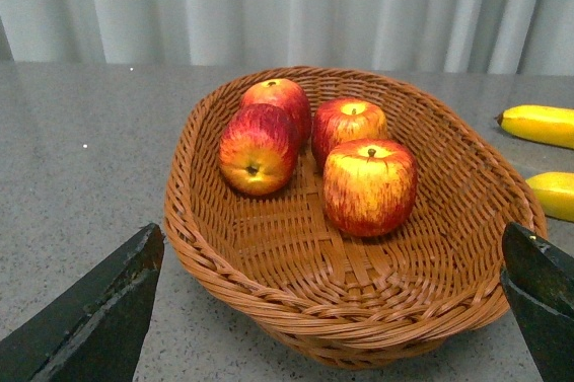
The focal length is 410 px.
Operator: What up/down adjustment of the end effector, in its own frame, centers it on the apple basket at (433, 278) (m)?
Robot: The up/down offset of the apple basket at (433, 278) from the tool axis, in gripper coordinates, is 0.134 meters down.
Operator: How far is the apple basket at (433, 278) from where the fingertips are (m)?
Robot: Measured from the fingertips, the apple basket at (433, 278) is 0.189 meters away.
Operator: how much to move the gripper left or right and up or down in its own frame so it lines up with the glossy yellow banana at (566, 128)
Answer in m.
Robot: In the gripper frame, pointing the fingers straight at the glossy yellow banana at (566, 128) calls for a shift of 0.292 meters right and 0.133 meters down.
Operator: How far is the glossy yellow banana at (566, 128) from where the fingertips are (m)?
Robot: Measured from the fingertips, the glossy yellow banana at (566, 128) is 0.444 meters away.
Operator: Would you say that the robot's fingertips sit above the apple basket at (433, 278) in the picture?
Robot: Yes.
